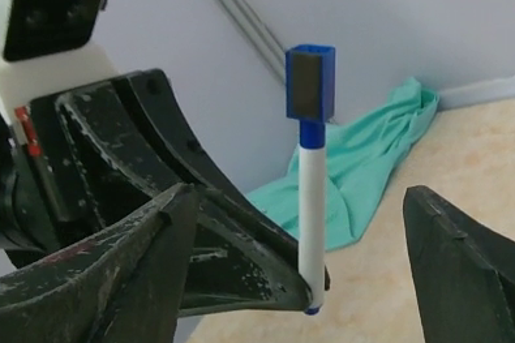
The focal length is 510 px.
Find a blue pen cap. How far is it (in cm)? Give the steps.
Pixel: (309, 63)
Opposite edges: (309, 121), (311, 44)
Size in pixels = √((311 - 309)² + (121 - 44)²) = 77 px
True size ≈ 2.4 cm
Depth = focal length · true size / size in pixels = 510 · 2.4 / 77 = 15.9 cm
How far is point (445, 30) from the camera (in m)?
0.727
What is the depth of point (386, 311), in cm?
52.8
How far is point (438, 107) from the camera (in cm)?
79.2
